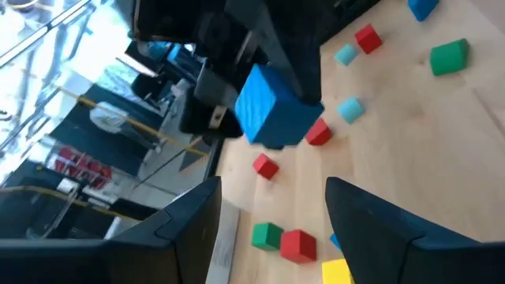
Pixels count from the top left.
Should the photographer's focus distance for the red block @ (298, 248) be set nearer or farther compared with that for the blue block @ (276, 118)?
farther
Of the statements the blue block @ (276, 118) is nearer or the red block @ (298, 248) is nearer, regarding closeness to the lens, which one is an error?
the red block is nearer
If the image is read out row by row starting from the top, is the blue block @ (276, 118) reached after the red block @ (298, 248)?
no
